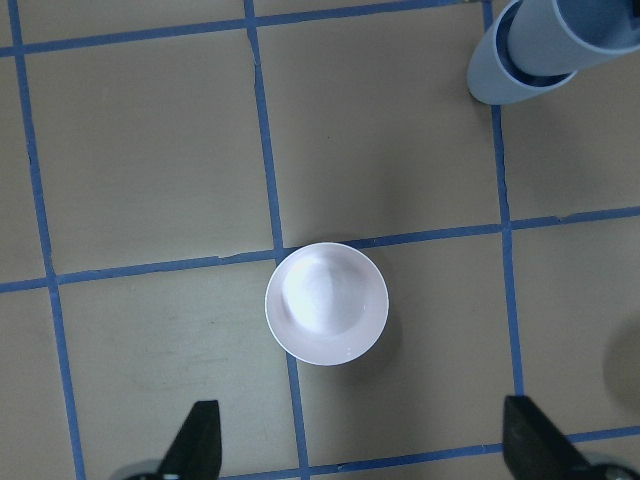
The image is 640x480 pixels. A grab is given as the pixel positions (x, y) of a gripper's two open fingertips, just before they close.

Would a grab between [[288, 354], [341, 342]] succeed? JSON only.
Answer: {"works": false, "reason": "finger_hits_object"}

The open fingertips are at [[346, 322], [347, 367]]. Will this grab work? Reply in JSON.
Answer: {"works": true}

